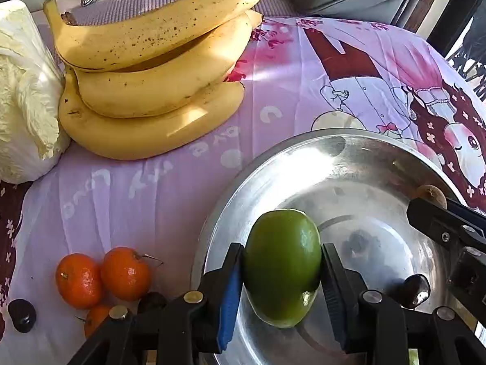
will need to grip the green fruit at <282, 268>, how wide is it ~0.034 m
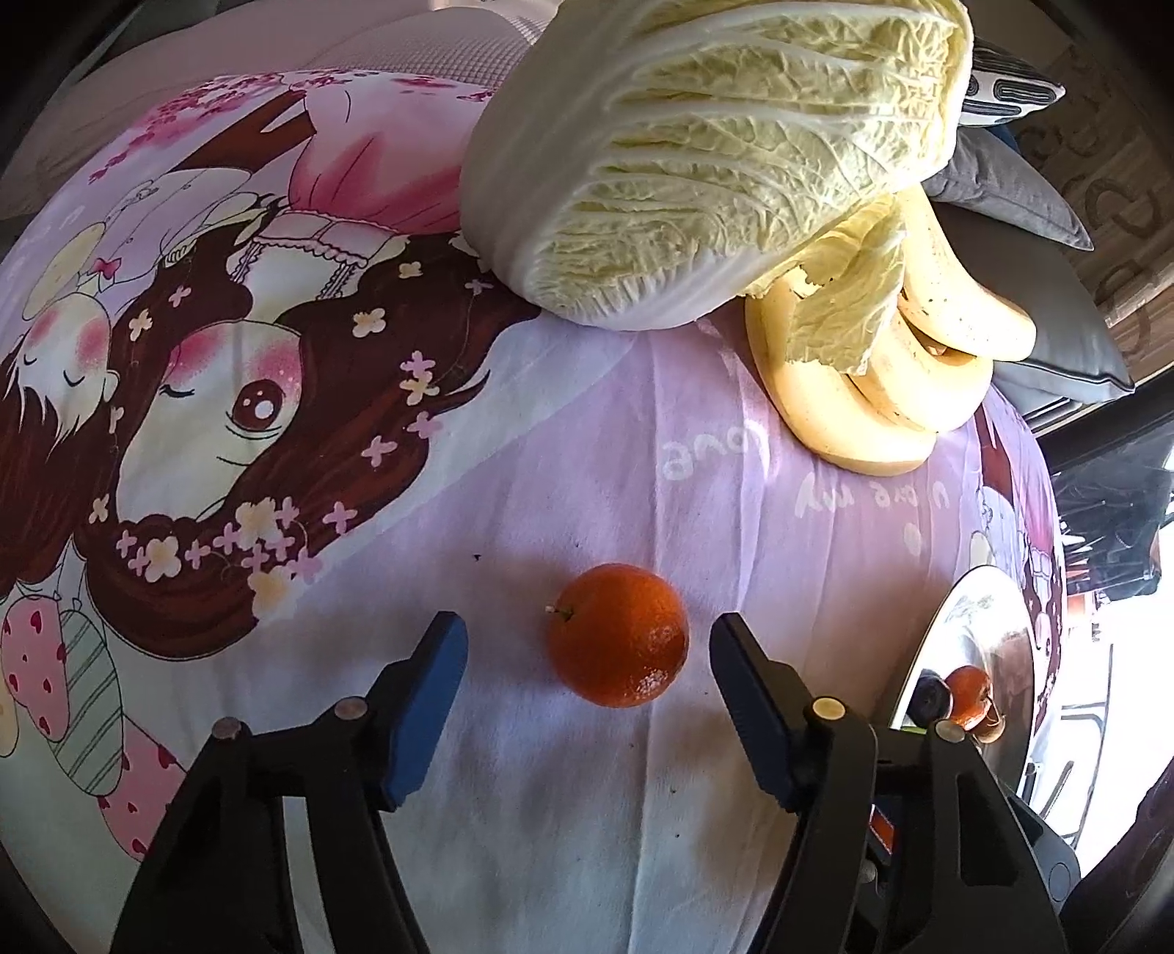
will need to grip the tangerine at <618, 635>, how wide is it ~0.039 m
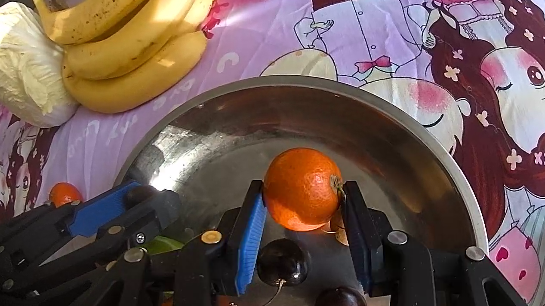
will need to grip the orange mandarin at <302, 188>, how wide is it ~0.033 m
